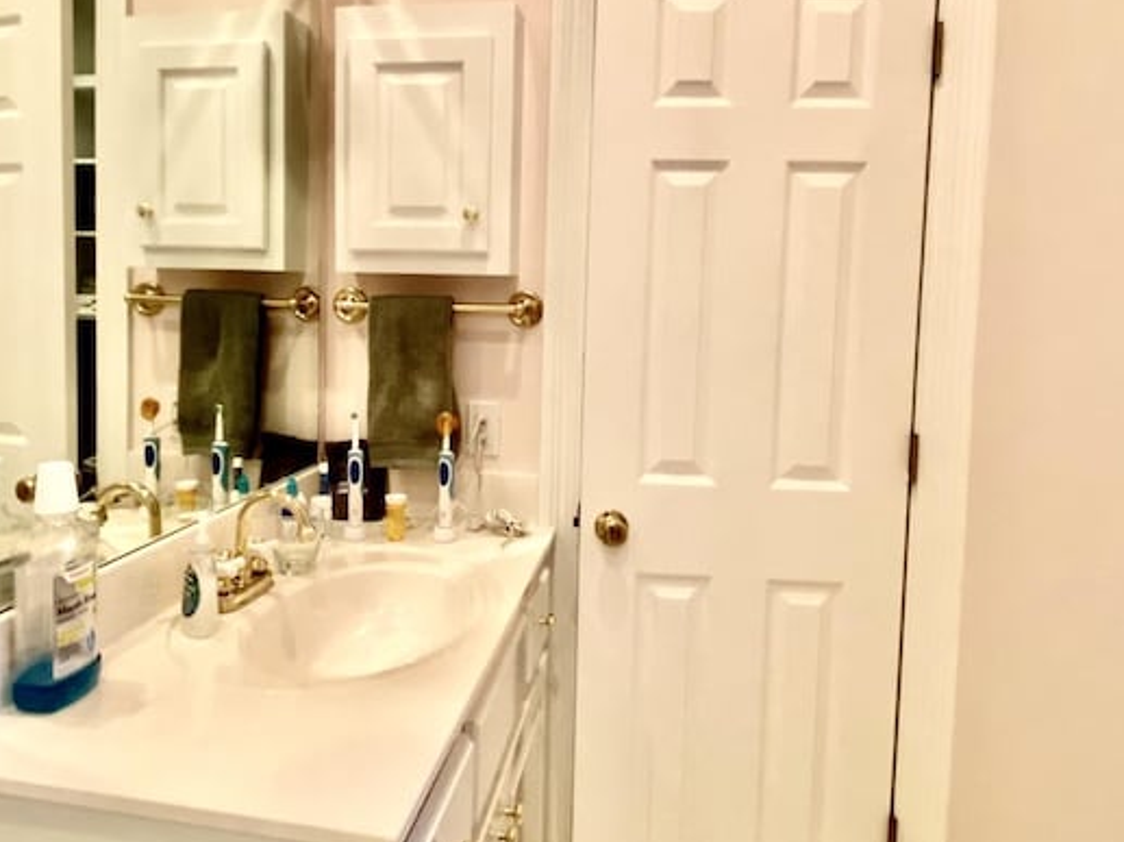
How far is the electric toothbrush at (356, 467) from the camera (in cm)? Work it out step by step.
Edge pixels: (353, 414), (356, 536)
True size across the view ~ 24.0 cm
Apparent size = sqrt((356 - 353)**2 + (536 - 414)**2) = 122 px
Focal length ~ 830 px
Depth = focal length * true size / apparent size = 830 * 24.0 / 122 = 163.3 cm
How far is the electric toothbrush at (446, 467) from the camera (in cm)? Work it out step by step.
Edge pixels: (447, 411), (444, 538)
True size across the view ~ 24.8 cm
Apparent size = sqrt((447 - 444)**2 + (538 - 411)**2) = 127 px
Depth = focal length * true size / apparent size = 830 * 24.8 / 127 = 162.1 cm
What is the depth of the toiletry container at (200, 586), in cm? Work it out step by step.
Edge pixels: (202, 522), (201, 637)
True size across the view ~ 15.8 cm
Apparent size = sqrt((202 - 201)**2 + (637 - 522)**2) = 115 px
Depth = focal length * true size / apparent size = 830 * 15.8 / 115 = 114.0 cm
